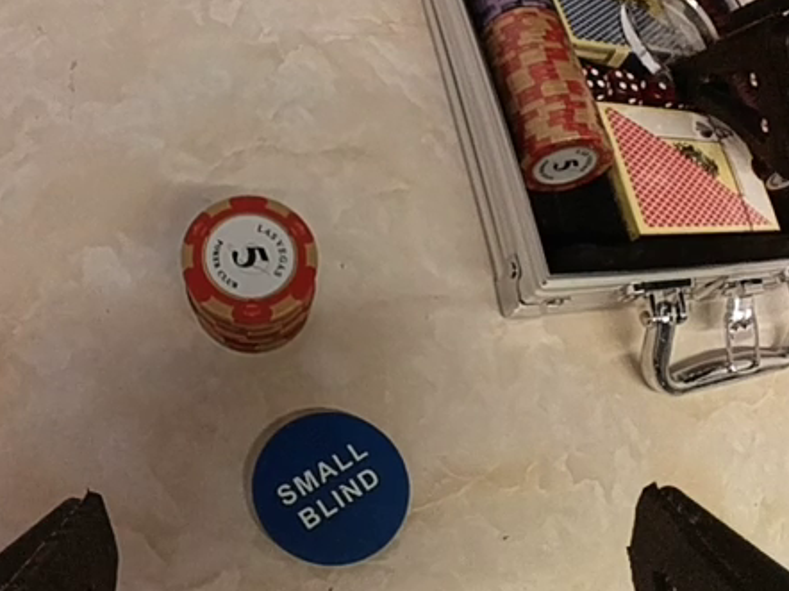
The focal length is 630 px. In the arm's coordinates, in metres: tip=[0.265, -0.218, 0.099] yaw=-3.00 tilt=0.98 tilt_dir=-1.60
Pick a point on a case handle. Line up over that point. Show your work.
Case handle: at (743, 357)
Spot straight below the gripper: (295, 539)
Gap right in the picture ≈ 0.180 m
Gap up in the picture ≈ 0.057 m
Picture right, in the arm's axes = (cos(yaw), sin(yaw)) = (cos(-3.00), sin(-3.00)) = (-0.990, -0.141)
Picture up, in the arm's axes = (-sin(yaw), cos(yaw)) = (0.141, -0.990)
Move = gap right · picture right + gap up · picture up = 0.180 · (-0.990, -0.141) + 0.057 · (0.141, -0.990) = (-0.170, -0.082) m
Goal = tip + move = (0.265, -0.218) + (-0.170, -0.082) = (0.095, -0.300) m
Length of the move = √((-0.170)² + (-0.082)²) = 0.189 m
Lined up already (within 0.02 m)? 0.189 ≥ 0.02, so no
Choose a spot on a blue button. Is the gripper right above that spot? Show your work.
Blue button: at (331, 477)
Spot straight below the gripper: (295, 539)
Gap right in the picture ≈ 0.011 m
Gap up in the picture ≈ 0.021 m
Picture right, in the arm's axes = (cos(yaw), sin(yaw)) = (cos(-3.00), sin(-3.00)) = (-0.990, -0.141)
Picture up, in the arm's axes = (-sin(yaw), cos(yaw)) = (0.141, -0.990)
Move = gap right · picture right + gap up · picture up = 0.011 · (-0.990, -0.141) + 0.021 · (0.141, -0.990) = (-0.008, -0.022) m
Goal = tip + move = (0.265, -0.218) + (-0.008, -0.022) = (0.257, -0.240) m
Length of the move = √((-0.008)² + (-0.022)²) = 0.023 m
Lined up (within 0.02 m)? 0.023 ≥ 0.02, so no
